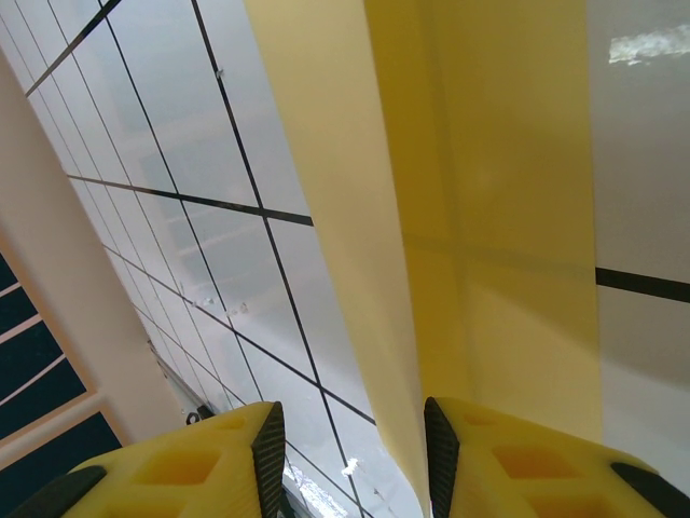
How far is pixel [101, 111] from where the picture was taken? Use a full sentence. Relative to the camera, pixel [101, 111] sits at a depth of 300 mm.
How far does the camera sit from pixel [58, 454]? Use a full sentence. The estimated depth of pixel [58, 454] from the camera is 671 mm.
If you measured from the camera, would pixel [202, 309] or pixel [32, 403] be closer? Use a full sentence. Of pixel [32, 403] and pixel [202, 309], the one nearer the lens is pixel [202, 309].
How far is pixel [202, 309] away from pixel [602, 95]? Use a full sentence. The real-world distance between pixel [202, 309] and pixel [602, 95] is approximately 319 mm.
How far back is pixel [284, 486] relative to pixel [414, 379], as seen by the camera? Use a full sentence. Relative to pixel [414, 379], pixel [284, 486] is further back by 270 mm.
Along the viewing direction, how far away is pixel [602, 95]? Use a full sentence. The estimated depth of pixel [602, 95] from the camera is 72 mm.
